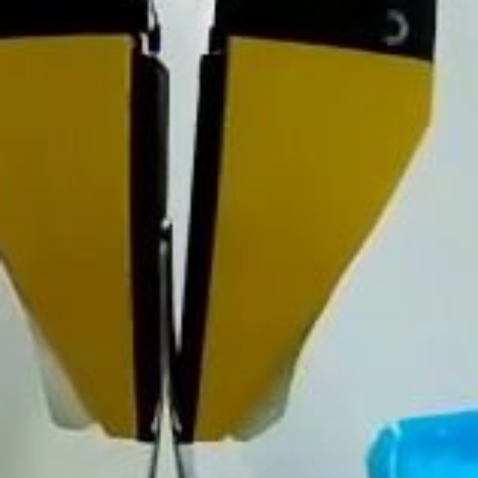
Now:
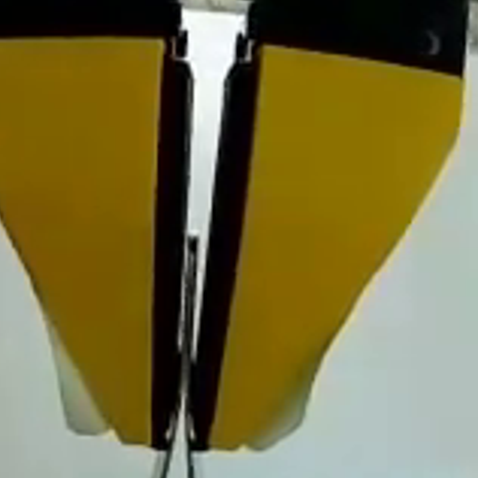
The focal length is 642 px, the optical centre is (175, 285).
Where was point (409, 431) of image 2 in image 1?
out of view
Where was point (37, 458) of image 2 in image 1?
hidden
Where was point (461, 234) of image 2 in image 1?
out of view
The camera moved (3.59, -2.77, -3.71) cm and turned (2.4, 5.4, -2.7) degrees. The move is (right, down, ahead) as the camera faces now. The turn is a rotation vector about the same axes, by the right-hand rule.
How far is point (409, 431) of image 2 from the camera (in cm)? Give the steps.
In image 1: out of view, so can't triangulate
Depth by eye ≈ 28.6 cm
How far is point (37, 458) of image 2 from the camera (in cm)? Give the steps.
In image 1: hidden, so can't triangulate
Depth by eye ≈ 25.7 cm
